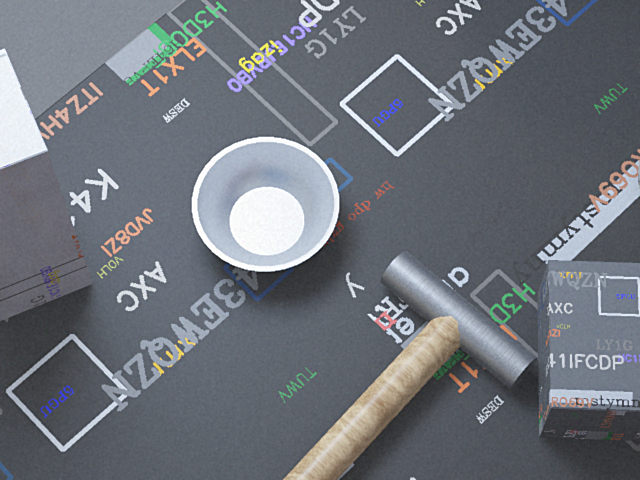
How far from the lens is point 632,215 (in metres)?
1.136

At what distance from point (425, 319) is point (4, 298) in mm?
271

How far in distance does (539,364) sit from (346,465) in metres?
0.143

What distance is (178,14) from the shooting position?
1199 millimetres

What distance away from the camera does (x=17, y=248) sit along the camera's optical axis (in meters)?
1.025

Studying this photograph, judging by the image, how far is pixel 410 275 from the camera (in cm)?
109.1

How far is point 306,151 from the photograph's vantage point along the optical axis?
1.120m

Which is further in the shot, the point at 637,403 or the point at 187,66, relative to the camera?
the point at 187,66

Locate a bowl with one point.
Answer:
(265, 204)

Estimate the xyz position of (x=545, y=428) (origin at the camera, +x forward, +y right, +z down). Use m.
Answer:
(1.057, 0.141, 0.118)

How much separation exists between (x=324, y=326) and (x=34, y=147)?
0.257m

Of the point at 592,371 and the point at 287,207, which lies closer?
the point at 592,371

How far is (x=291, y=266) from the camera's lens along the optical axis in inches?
42.89

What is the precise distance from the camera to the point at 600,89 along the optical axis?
1.174 meters

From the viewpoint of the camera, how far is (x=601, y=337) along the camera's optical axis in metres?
1.037

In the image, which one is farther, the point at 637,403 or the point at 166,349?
the point at 166,349

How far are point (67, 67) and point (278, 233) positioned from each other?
1028 mm

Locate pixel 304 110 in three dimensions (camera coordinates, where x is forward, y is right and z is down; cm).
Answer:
(116.9, -1.1, -8.9)
